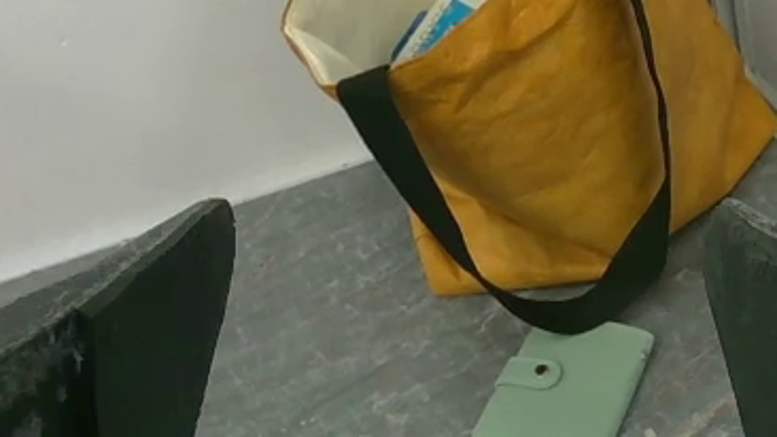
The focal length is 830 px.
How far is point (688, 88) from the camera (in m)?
0.556
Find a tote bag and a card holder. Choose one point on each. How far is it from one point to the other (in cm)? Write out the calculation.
Tote bag: at (544, 98), depth ~ 47.2 cm
Card holder: at (567, 401), depth ~ 49.2 cm
Difference across the image ~ 18.0 cm
Depth difference = 49.2 - 47.2 = 2.0 cm
Total distance = sqrt(difference across the image**2 + depth difference**2) = sqrt(18.0**2 + 2.0**2) = 18.1 cm
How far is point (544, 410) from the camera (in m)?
0.493
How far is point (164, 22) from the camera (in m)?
0.740
